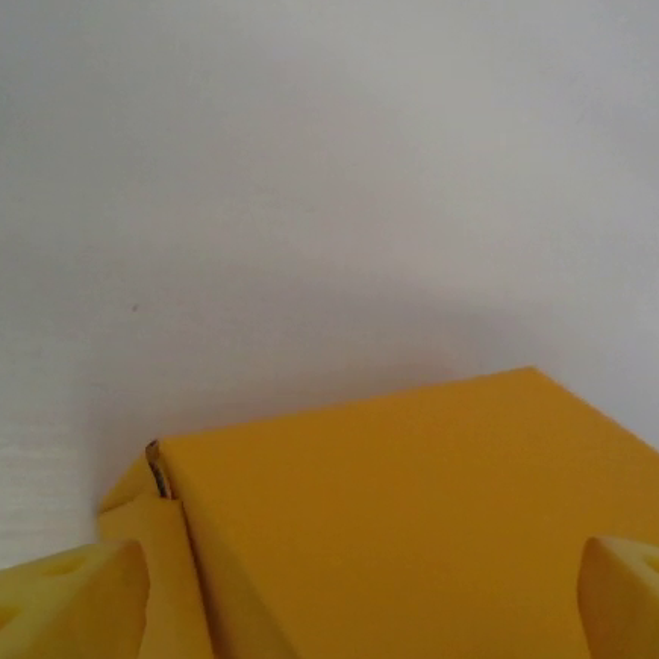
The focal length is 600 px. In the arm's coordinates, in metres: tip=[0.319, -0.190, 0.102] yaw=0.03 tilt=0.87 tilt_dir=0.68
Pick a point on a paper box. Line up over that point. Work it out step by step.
Paper box: pixel (421, 517)
Spot straight below the gripper: (247, 530)
Gap right in the image ~ 0.038 m
Gap up in the image ~ -0.002 m
Image right, in the arm's axes = (cos(yaw), sin(yaw)) = (cos(0.03), sin(0.03)) = (1.000, 0.030)
Image up, in the arm's axes = (-sin(yaw), cos(yaw)) = (-0.030, 1.000)
Move = gap right * image right + gap up * image up = 0.038 * (1.000, 0.030) + (-0.002) * (-0.030, 1.000) = (0.038, -0.001) m
Target = tip + move = (0.319, -0.190) + (0.038, -0.001) = (0.357, -0.191) m
Length of the move = sqrt(0.038**2 + (-0.001)**2) = 0.038 m
Already lined up (within 0.02 m)? 0.038 >= 0.02, so no
